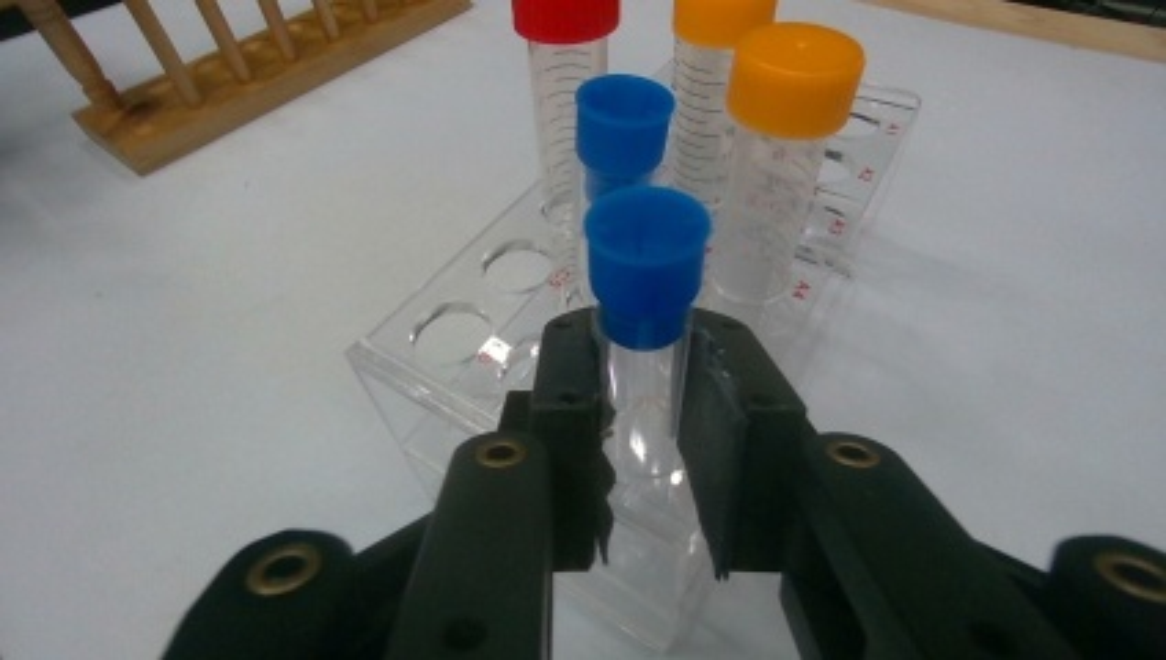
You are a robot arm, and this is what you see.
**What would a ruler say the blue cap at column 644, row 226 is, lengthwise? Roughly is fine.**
2 centimetres

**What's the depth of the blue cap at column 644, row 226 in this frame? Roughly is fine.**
7 centimetres

